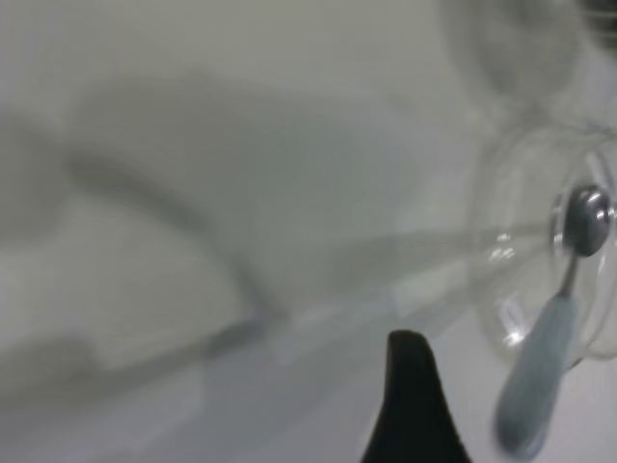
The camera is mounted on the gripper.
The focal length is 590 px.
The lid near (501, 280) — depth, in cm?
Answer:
21.7 centimeters
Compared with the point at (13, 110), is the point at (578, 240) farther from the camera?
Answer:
yes
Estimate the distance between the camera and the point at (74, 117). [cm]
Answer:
12.2 centimeters
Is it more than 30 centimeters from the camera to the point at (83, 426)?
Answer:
no
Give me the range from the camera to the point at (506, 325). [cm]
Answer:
22.0 centimeters
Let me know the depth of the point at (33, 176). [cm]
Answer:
11.7 centimeters
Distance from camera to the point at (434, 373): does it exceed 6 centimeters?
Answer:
yes
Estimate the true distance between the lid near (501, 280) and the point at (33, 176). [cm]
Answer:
16.2 centimeters
